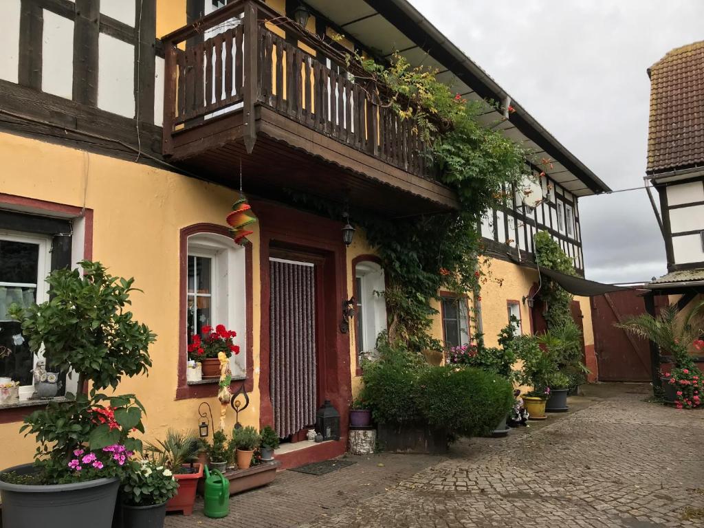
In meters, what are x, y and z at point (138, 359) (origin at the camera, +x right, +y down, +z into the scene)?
(-1.51, 0.68, 3.91)

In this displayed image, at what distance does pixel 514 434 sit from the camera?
8727 millimetres

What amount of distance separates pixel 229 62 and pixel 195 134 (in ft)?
2.45

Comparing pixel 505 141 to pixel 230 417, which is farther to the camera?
pixel 505 141

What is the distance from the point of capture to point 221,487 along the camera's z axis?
4715 mm

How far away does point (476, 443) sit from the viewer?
793 cm

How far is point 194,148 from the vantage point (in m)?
5.30

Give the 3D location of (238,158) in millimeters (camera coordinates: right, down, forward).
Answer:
(-1134, -1052, 5500)

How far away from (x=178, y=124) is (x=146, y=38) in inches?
35.1

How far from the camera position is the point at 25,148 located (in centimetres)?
437

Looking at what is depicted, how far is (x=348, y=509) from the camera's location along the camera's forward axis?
5035 mm

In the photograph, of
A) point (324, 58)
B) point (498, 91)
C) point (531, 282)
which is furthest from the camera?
point (531, 282)

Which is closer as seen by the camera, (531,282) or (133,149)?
(133,149)

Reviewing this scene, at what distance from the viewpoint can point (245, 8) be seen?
197 inches

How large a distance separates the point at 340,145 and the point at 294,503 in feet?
11.9

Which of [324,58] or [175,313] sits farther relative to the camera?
[324,58]

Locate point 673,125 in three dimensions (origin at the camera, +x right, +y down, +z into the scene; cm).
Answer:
(818, -353, 1405)

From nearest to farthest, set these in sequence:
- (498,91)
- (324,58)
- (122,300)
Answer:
(122,300) → (324,58) → (498,91)

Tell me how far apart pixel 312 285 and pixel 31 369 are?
3787mm

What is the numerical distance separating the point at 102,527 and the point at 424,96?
21.1 ft

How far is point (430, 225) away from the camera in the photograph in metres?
8.63

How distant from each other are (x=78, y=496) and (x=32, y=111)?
3.02 m

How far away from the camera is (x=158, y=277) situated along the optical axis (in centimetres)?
525
